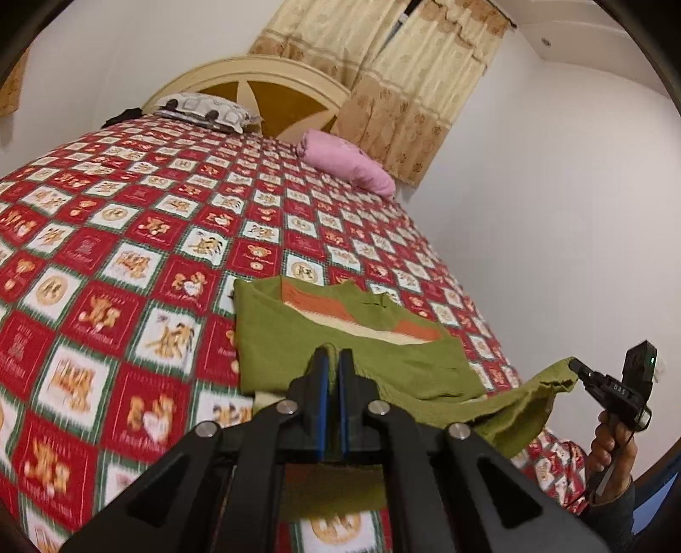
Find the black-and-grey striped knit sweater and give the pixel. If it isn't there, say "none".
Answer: none
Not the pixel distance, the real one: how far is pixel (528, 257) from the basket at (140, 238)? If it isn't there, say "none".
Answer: none
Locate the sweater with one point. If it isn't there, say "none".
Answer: (298, 328)
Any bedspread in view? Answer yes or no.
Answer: yes
